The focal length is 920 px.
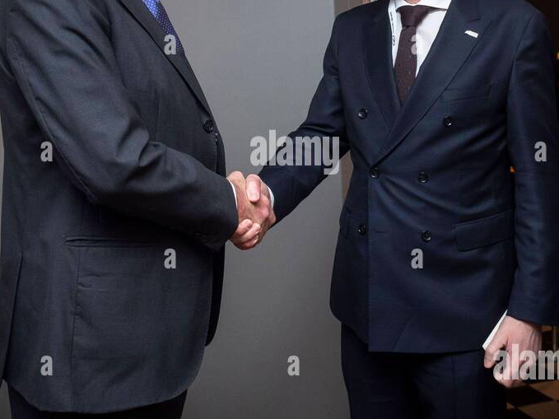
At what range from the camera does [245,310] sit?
10.5 feet

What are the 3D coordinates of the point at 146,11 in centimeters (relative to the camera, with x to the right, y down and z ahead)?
(-25, -37, 172)

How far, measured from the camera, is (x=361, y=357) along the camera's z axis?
2087 mm

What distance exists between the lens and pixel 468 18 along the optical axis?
197 centimetres

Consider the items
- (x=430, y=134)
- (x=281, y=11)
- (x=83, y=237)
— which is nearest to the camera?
(x=83, y=237)

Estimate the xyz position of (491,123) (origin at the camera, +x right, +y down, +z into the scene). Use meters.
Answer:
(0.45, -0.18, 1.96)

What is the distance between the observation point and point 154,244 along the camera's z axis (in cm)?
170

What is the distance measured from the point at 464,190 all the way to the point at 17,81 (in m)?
0.94

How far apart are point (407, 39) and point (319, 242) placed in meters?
1.12

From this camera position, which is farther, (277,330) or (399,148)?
(277,330)

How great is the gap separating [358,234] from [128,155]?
0.70 m

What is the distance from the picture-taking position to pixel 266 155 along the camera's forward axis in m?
3.08

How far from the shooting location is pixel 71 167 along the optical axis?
1.56m

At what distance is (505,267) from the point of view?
6.51 feet

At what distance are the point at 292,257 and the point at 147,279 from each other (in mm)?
1425

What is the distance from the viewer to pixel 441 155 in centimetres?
195

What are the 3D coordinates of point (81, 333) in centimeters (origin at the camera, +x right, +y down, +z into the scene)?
(-35, 22, 164)

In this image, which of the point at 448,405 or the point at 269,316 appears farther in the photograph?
the point at 269,316

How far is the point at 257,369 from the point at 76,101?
1834 millimetres

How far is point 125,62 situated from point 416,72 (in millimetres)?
700

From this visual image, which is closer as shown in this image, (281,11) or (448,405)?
(448,405)

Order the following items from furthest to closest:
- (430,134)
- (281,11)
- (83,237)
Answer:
1. (281,11)
2. (430,134)
3. (83,237)

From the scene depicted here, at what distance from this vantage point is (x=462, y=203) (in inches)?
77.2
